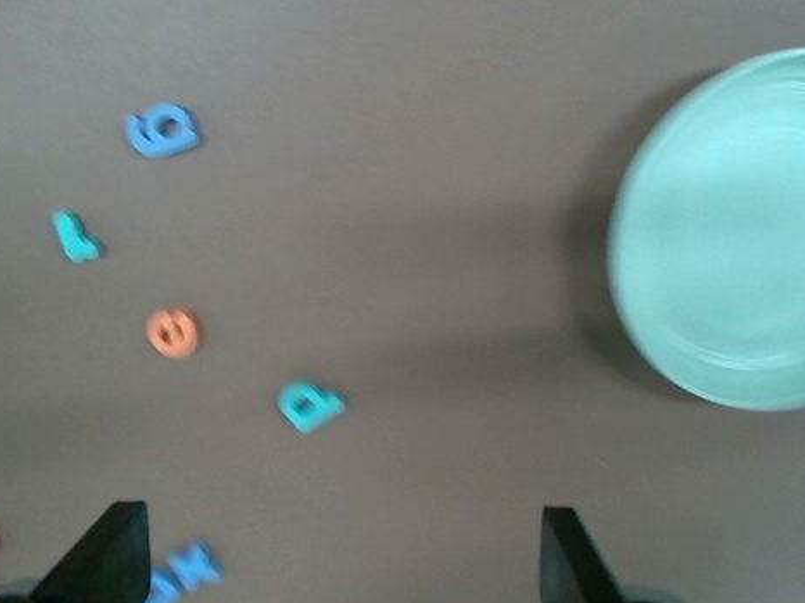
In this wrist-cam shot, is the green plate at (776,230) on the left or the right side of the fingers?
Right.
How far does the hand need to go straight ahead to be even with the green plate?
22.0 centimetres.
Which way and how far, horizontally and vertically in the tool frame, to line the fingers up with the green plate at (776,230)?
Right: 23.0 centimetres and up: 6.1 centimetres.
